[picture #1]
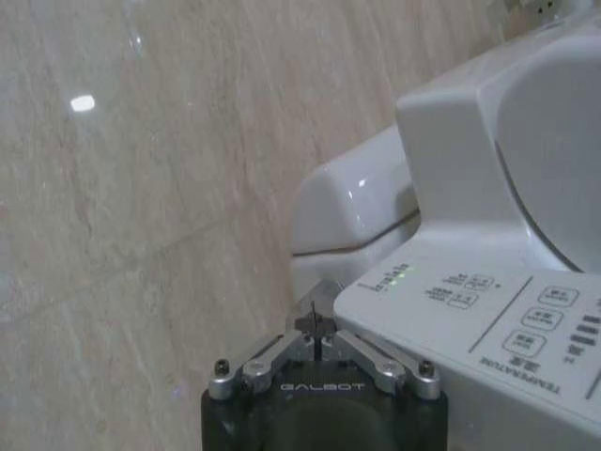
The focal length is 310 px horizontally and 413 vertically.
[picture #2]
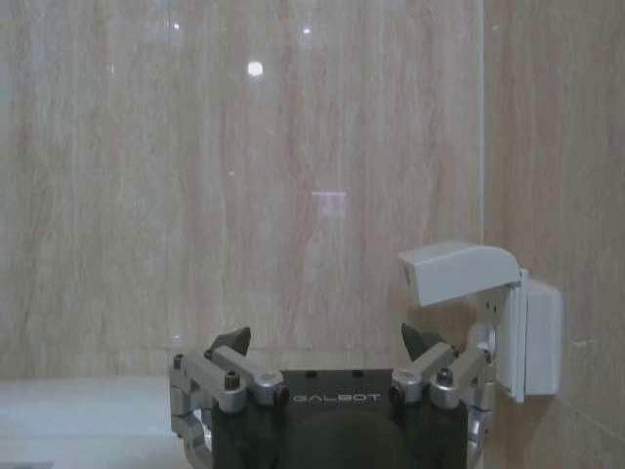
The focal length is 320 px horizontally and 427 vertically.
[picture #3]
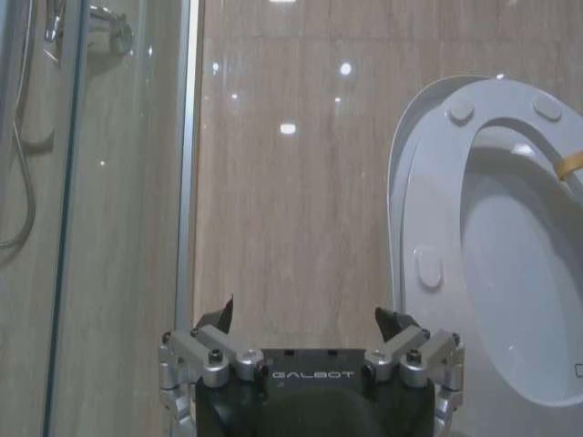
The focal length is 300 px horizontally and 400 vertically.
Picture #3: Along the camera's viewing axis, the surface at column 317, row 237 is 70.6 cm out.
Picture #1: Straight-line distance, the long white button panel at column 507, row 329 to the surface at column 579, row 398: 3.5 cm.
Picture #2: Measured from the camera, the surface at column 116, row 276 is 45.7 cm away.
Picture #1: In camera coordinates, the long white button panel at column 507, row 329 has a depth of 13.0 cm.
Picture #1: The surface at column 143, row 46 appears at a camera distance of 35.0 cm.
